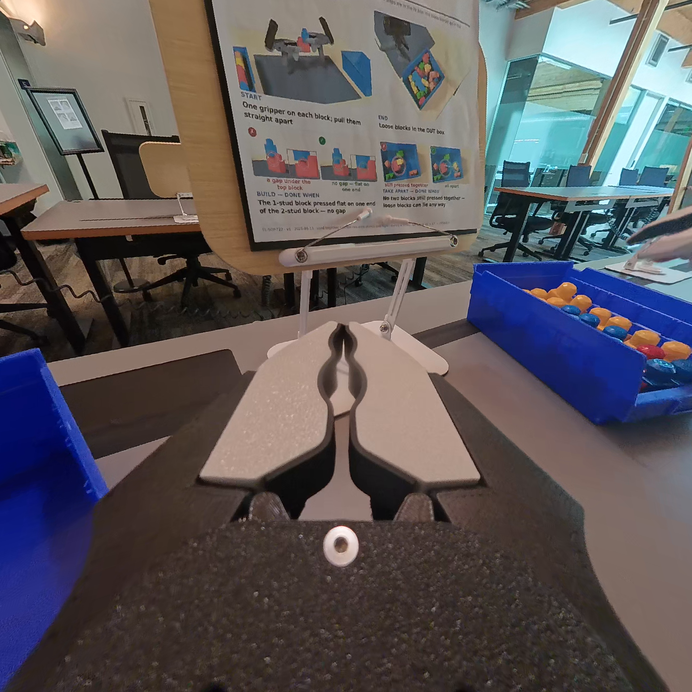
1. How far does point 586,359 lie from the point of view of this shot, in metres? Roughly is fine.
Its depth is about 0.33 metres.
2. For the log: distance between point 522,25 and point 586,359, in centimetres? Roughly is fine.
Somewhere around 696 centimetres.
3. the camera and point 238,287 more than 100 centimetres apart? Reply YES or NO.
YES.
